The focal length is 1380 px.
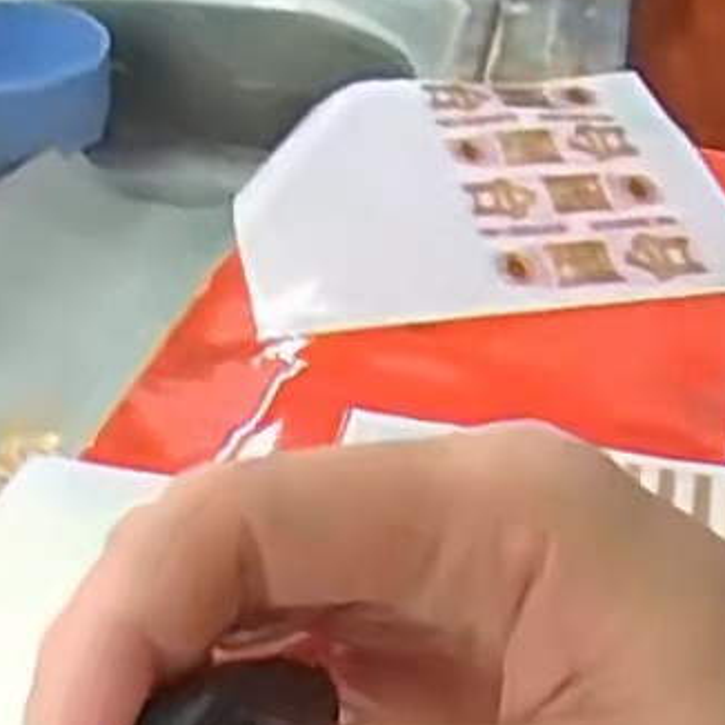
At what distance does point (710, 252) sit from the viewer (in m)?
0.59

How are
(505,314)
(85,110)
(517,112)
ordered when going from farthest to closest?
(85,110)
(517,112)
(505,314)

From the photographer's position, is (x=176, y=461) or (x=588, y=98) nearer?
(x=176, y=461)

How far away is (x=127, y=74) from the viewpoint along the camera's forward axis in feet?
2.87

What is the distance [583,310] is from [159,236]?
0.31 m

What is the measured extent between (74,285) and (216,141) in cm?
14.6

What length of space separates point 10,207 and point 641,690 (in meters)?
0.67

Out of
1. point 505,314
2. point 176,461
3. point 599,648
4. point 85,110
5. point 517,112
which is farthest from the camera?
point 85,110

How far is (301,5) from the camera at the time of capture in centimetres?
81.4

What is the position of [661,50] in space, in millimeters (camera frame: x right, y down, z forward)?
(219, -229, 1017)

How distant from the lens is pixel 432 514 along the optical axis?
174 millimetres

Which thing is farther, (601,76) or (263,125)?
(263,125)

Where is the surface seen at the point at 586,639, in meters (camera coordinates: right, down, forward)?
(0.029, 0.037, 0.179)

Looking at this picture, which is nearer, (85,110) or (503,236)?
(503,236)

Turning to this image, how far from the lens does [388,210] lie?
60.2 centimetres

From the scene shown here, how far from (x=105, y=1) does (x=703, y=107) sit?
457 mm

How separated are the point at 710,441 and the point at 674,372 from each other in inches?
1.58

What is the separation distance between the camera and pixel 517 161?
0.65 metres

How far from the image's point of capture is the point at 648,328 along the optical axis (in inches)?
21.51

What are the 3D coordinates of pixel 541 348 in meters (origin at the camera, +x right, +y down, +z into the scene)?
(0.070, -0.006, 0.537)

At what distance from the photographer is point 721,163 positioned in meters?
0.65

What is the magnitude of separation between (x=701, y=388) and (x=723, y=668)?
13.56 inches

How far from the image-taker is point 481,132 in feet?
2.21
